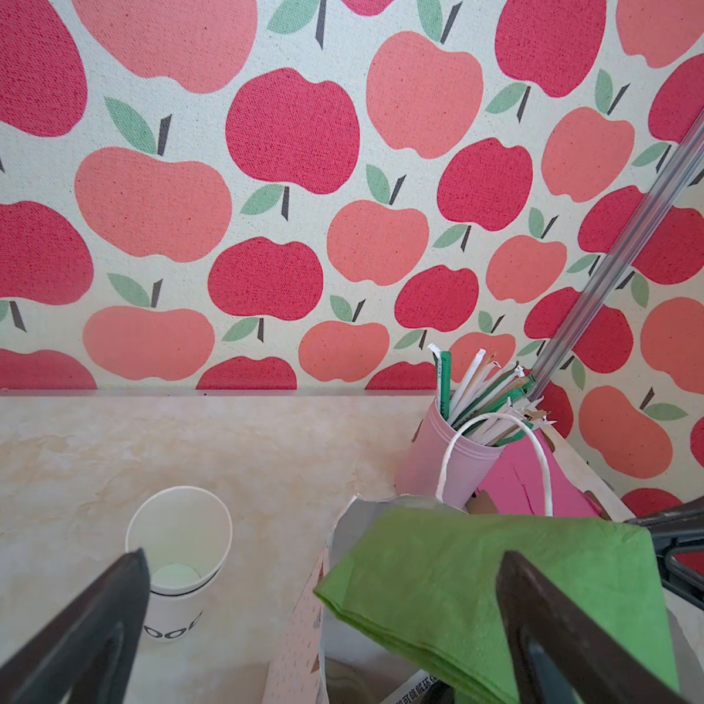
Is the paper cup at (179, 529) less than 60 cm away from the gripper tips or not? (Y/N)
Y
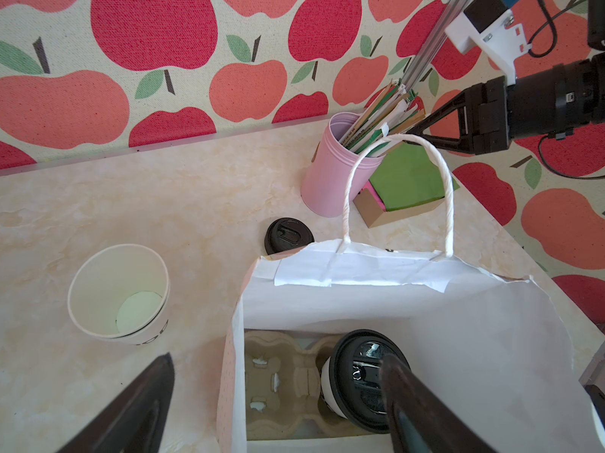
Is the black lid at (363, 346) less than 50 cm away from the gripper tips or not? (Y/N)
Y
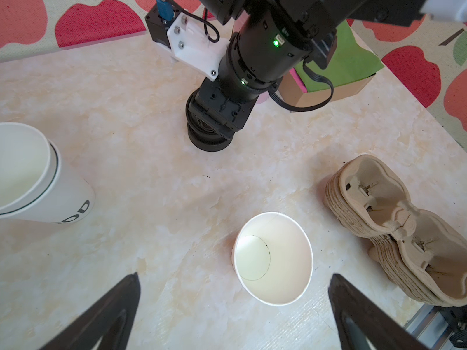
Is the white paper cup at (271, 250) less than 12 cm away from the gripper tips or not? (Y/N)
N
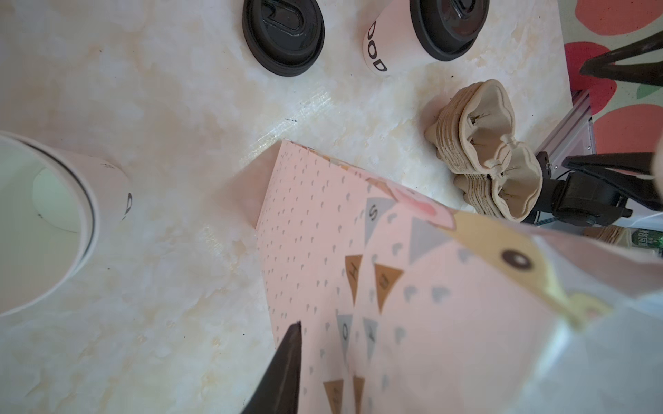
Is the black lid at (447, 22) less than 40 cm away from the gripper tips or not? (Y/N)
Y
